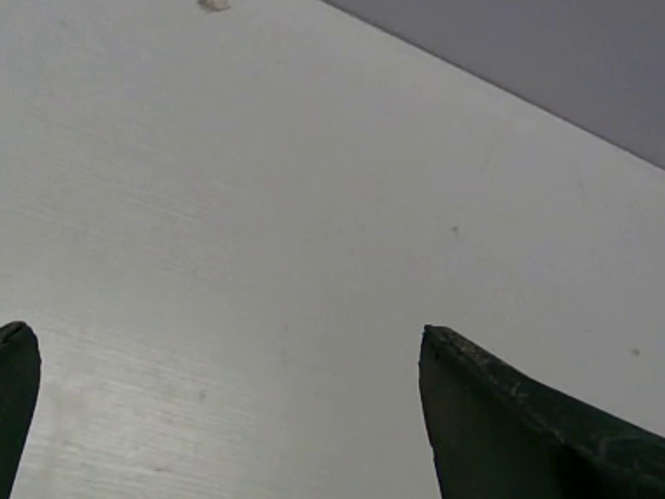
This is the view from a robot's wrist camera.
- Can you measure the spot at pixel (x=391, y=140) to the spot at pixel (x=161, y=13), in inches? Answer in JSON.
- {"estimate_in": 8.2}
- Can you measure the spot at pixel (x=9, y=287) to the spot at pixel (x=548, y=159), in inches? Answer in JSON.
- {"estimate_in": 19.4}
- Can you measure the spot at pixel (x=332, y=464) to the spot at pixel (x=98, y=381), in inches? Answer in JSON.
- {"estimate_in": 6.4}
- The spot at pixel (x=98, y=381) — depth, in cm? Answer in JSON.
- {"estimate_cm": 39.0}
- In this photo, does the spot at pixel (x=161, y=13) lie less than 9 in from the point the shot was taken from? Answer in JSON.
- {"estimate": false}
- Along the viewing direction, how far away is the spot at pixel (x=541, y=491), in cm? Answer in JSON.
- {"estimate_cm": 8.9}
